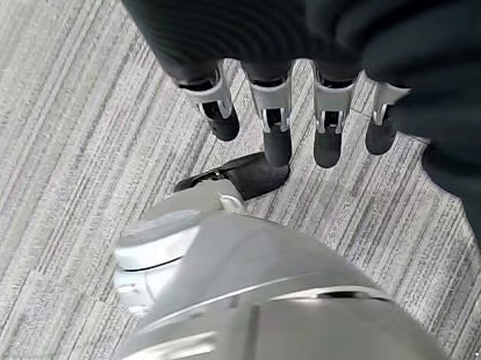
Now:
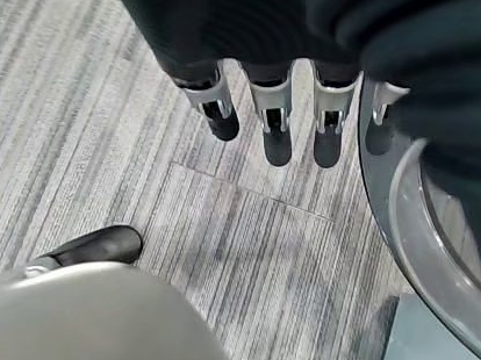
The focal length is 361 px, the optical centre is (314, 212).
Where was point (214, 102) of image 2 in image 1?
on the gripper
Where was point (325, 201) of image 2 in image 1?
hidden
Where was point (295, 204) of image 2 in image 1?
hidden
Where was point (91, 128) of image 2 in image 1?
hidden
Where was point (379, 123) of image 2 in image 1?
on the gripper
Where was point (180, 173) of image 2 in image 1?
hidden
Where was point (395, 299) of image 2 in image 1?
out of view
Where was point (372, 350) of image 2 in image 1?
out of view
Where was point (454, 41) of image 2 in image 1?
on the gripper
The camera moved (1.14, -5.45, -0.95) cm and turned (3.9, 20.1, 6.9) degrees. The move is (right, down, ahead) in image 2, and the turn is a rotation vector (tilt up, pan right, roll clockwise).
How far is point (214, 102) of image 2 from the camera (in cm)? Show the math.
In image 1: it moves with the camera, so can't triangulate
Depth by eye ≈ 14.4 cm
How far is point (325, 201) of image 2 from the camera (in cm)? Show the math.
In image 1: hidden, so can't triangulate
Depth by eye ≈ 63.5 cm
